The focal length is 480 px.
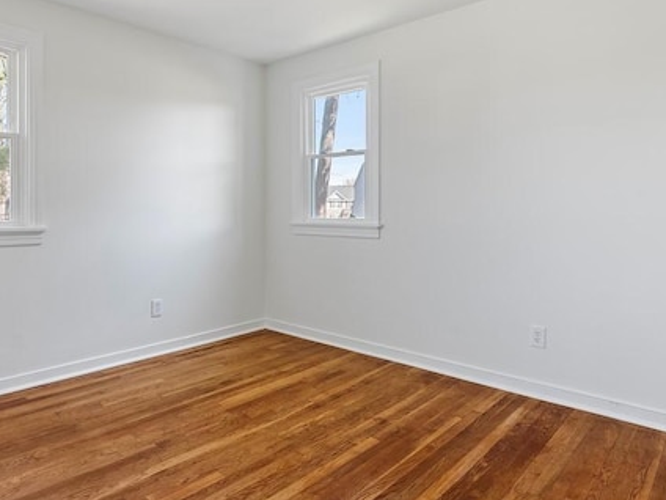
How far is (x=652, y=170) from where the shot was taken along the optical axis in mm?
2717

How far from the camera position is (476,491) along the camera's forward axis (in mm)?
2106

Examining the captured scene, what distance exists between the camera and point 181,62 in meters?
3.68

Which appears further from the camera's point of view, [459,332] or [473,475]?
[459,332]

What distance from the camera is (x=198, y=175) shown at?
153 inches

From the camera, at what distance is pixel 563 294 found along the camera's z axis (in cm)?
304

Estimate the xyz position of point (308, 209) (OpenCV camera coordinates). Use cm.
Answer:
(-23, -36, 429)

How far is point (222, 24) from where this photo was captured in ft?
11.1

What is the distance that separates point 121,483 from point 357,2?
118 inches

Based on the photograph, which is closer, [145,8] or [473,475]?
[473,475]

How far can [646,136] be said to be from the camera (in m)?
2.72

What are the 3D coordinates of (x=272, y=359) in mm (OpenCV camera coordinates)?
(-469, 814, 3659)

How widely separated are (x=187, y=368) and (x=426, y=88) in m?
2.60

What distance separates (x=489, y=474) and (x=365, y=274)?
6.12 ft

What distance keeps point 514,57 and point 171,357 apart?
3.13 meters

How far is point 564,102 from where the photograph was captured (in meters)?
2.94

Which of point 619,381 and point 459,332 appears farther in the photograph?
point 459,332

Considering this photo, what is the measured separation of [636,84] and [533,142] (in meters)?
0.57

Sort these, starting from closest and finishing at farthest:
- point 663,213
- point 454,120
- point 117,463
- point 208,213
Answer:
point 117,463, point 663,213, point 454,120, point 208,213

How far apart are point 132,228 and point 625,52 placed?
10.7 ft

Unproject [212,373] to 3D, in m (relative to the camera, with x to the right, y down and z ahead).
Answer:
(-0.84, 0.84, 3.31)

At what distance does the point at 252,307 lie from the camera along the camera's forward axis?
447 cm

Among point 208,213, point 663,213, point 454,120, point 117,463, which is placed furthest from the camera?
point 208,213
